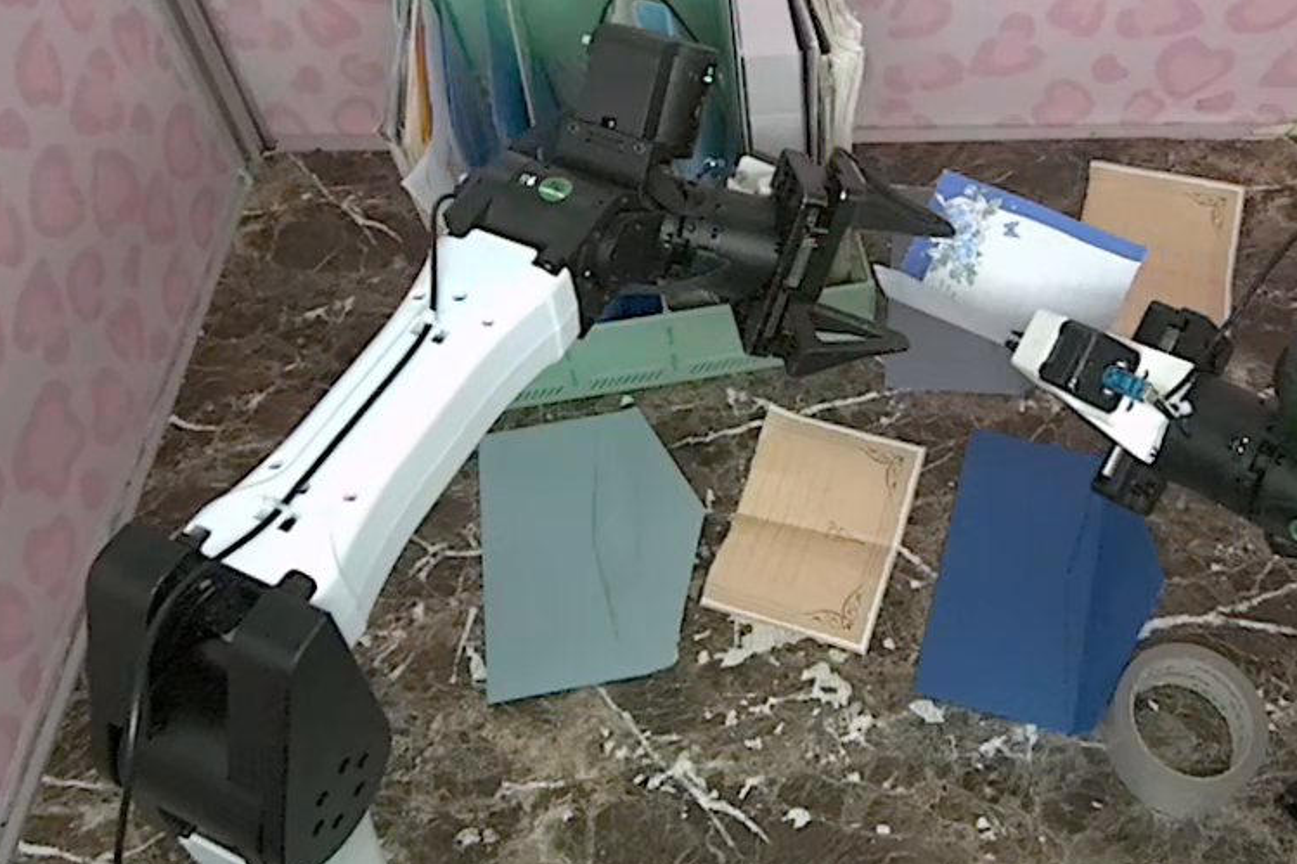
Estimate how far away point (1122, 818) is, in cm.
84.4
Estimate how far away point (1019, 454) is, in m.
1.018
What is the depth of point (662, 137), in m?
0.653
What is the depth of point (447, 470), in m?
0.529
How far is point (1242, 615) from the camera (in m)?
0.933
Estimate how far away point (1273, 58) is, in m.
1.211
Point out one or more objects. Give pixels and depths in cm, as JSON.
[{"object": "clear tape roll", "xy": [1183, 729], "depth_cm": 87.9}]
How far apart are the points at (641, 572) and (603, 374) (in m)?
0.166
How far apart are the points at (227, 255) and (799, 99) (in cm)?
56.2
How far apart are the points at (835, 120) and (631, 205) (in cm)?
37.9
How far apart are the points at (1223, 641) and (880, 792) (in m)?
0.267
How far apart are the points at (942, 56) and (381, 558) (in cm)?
82.7
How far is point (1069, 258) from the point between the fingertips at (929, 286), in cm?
8.2
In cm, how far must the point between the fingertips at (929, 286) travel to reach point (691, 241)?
14.6
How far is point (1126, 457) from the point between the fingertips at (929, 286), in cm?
16.4
